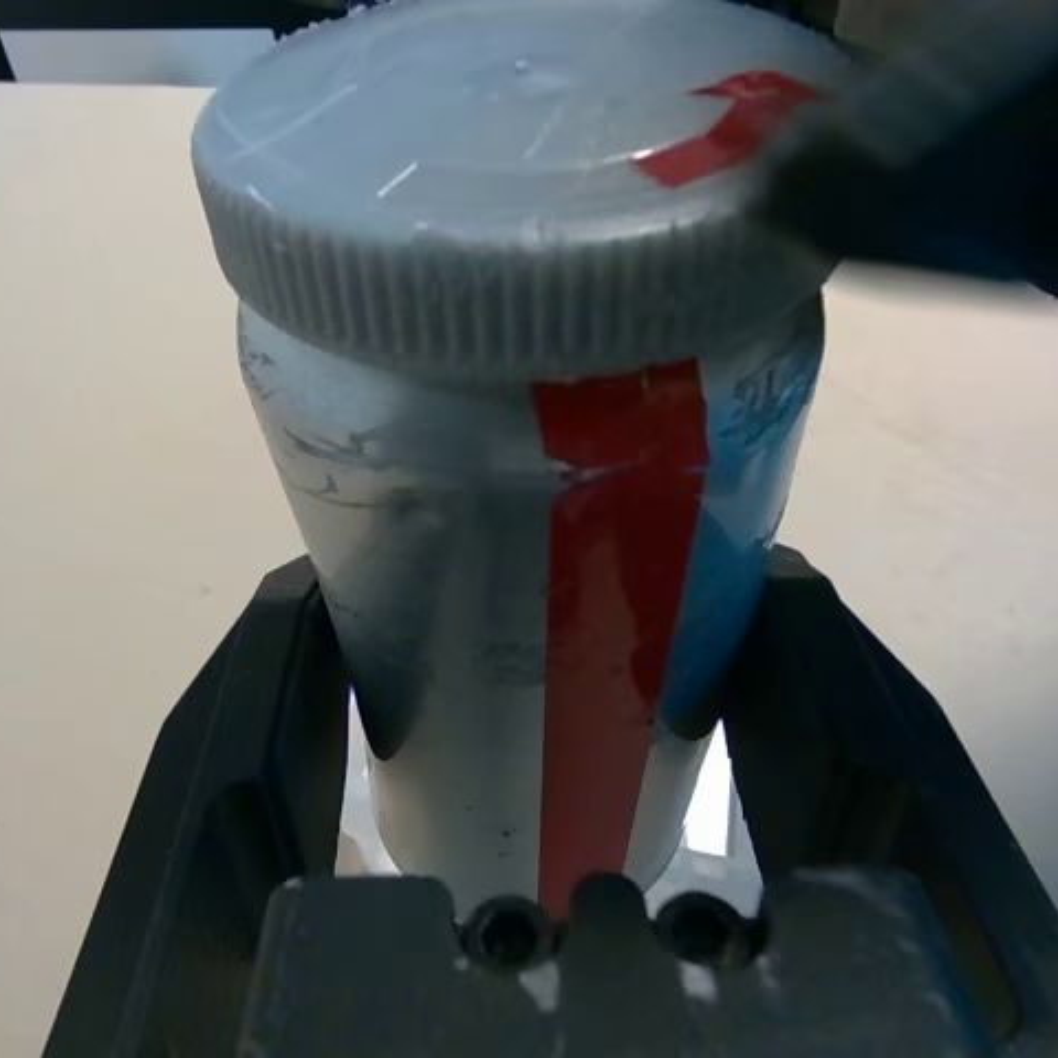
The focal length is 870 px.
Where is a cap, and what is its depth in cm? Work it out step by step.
Location: (455, 188)
Edge pixels: (201, 190), (750, 190)
Size in the image = 750 - 201 = 549 px
Actual size ~ 3.8 cm
Distance = focal length * actual size / size in the image = 870 * 3.8 / 549 = 6.0 cm
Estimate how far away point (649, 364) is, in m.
0.06
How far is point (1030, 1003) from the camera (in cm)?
6.0
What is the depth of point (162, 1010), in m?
0.06
